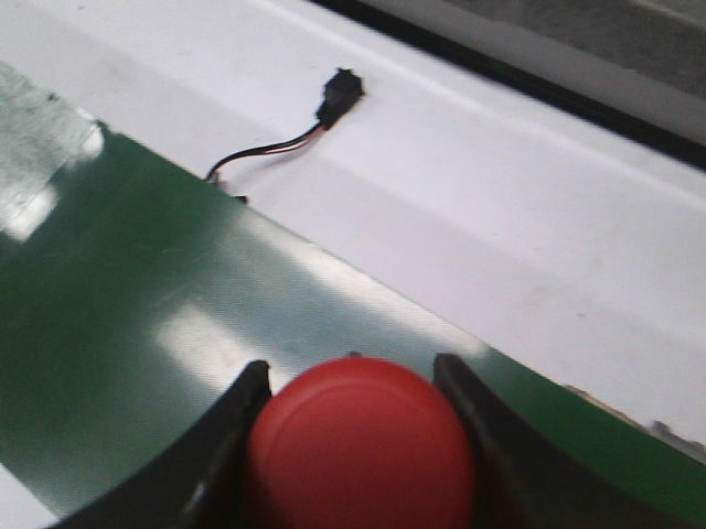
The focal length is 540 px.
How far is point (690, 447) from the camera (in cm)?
20.2
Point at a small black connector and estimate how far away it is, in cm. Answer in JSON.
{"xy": [344, 88], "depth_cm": 35.6}
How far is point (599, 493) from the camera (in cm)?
6.6
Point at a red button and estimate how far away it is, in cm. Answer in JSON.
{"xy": [359, 446], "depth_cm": 8.2}
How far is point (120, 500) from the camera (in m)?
0.066
